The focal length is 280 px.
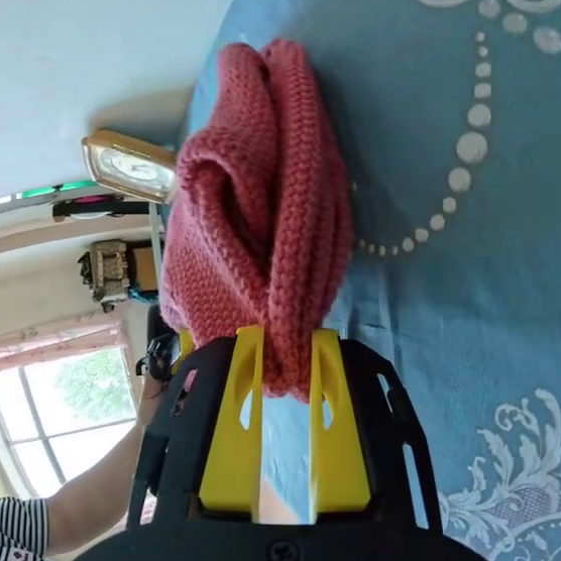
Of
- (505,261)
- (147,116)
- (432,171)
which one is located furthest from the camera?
(147,116)

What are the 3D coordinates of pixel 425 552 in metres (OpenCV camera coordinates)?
(0.030, 0.052, 0.034)

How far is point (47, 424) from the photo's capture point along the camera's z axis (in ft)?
9.368

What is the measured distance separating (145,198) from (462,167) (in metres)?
1.363

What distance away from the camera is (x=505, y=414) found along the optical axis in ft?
0.454

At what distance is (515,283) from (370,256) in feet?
0.440

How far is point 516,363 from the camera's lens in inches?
5.34

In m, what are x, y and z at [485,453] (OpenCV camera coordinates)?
(0.153, 0.119, 0.147)

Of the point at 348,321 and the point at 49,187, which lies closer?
the point at 348,321

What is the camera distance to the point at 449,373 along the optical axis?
184 mm

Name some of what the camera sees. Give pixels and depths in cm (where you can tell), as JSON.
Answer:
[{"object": "clock", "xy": [125, 166], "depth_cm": 104.2}, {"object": "window", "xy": [60, 419]}, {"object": "coat", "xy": [261, 207]}, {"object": "bedspread", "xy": [554, 247]}]

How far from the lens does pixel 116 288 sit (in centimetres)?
251.6

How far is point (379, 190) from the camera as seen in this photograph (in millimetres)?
238

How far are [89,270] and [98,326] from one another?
3.311ft

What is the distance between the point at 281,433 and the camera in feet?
1.571

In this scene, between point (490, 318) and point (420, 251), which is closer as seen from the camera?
point (490, 318)

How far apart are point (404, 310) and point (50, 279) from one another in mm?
3945

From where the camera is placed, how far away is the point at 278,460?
0.500 metres
